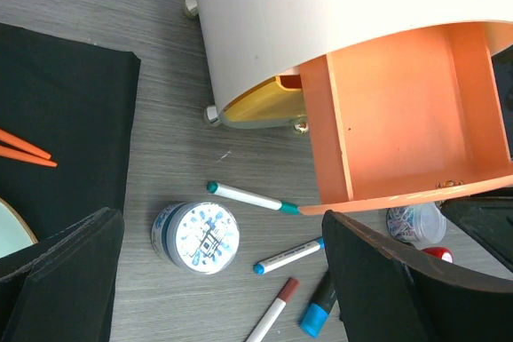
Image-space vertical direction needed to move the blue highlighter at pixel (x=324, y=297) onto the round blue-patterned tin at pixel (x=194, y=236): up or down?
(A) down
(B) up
B
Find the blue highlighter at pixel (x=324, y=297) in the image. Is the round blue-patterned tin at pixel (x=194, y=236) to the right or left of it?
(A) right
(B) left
B
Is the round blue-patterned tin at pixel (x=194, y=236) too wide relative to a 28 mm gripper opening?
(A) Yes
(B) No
A
